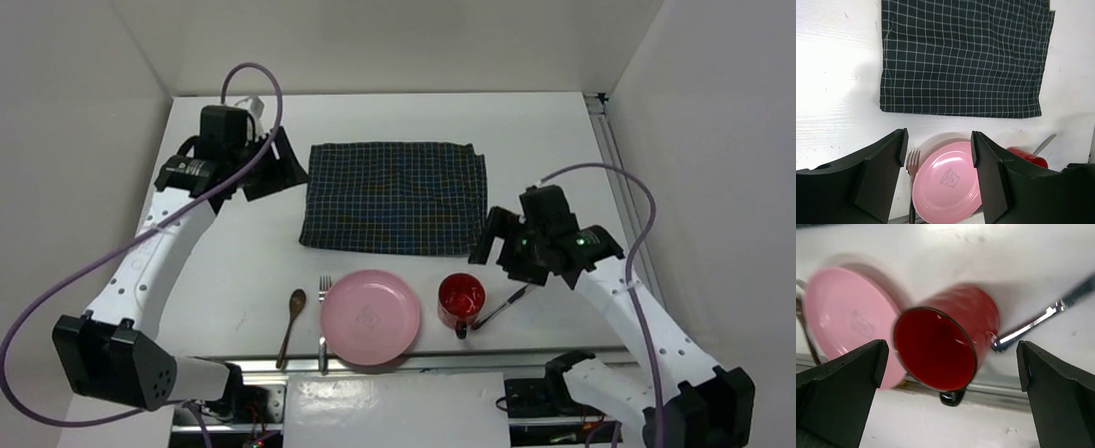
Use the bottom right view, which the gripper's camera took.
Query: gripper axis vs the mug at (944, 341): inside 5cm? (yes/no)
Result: No
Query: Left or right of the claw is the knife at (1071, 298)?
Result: For the knife at (1071, 298), it's right.
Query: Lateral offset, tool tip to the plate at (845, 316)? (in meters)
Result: 0.178m left, more or less.
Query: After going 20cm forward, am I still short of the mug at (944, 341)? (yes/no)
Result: No
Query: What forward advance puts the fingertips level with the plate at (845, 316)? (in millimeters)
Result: Still 160mm.
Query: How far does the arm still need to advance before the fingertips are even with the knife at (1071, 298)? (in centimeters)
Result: That'd be 7.8cm.
